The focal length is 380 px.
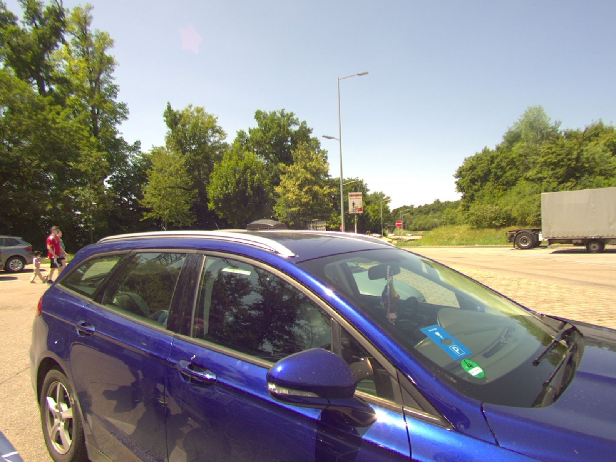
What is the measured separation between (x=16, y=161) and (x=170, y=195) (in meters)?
11.3

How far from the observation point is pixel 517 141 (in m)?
54.4

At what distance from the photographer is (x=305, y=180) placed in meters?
24.6

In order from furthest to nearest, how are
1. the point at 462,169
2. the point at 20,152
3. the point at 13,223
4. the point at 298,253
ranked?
the point at 462,169 → the point at 13,223 → the point at 20,152 → the point at 298,253

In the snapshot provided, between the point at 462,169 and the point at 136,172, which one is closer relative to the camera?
the point at 136,172

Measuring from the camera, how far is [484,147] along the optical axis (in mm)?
49492

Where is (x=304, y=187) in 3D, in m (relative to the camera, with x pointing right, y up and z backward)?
(-0.28, 2.77, -25.35)

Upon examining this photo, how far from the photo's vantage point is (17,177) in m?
25.2

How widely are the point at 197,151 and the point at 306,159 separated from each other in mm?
26346

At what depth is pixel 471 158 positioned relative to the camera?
169ft

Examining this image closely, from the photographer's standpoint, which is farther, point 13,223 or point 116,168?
point 116,168

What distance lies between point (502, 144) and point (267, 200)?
4209 cm

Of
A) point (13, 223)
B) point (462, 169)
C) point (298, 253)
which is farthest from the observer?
point (462, 169)

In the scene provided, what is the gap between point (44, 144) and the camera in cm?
2880

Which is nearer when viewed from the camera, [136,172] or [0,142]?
[0,142]

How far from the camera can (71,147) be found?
89.3 ft

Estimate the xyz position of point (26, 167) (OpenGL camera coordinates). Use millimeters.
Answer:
(-18340, 4015, -23848)

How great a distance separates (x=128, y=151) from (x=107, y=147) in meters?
8.00

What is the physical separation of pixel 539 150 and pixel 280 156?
4141 centimetres

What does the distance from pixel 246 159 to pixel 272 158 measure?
124 feet

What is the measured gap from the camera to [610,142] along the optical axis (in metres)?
40.4

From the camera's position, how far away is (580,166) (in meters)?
36.7

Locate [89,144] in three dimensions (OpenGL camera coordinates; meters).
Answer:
(-17.82, 6.89, -30.21)
